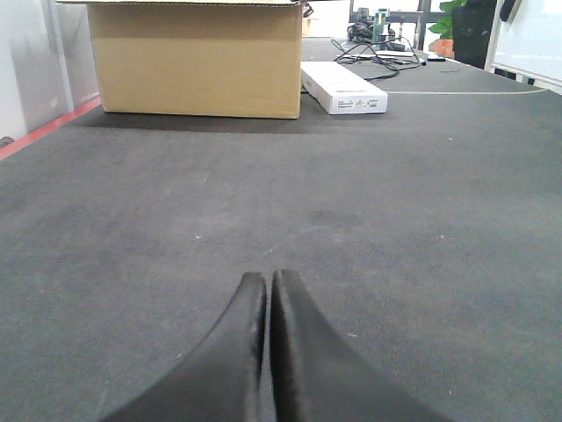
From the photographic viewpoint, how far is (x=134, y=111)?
39.63 inches

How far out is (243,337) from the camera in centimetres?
8.3

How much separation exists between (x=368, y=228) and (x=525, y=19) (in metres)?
1.402

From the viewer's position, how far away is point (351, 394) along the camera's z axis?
0.214ft

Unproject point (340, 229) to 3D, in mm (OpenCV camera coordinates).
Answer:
(82, 45, 515)

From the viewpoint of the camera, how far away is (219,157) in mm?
746

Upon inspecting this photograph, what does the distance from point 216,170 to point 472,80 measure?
3.815ft

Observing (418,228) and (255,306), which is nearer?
(255,306)

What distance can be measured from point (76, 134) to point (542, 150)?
0.882 m

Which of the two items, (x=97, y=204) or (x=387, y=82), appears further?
(x=387, y=82)

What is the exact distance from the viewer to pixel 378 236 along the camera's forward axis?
0.499m

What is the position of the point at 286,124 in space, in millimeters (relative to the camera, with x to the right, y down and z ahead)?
(34, -148, 958)

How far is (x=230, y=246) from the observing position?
1.557ft

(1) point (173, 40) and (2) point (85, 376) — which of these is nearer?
(2) point (85, 376)

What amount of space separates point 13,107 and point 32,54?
5.01 inches

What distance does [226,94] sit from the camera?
97.6cm

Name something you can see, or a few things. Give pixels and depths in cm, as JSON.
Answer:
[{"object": "white carton", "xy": [343, 88], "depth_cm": 109.5}, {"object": "cardboard box", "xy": [197, 56], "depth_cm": 94.2}]

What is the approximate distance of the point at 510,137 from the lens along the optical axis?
87.3 centimetres
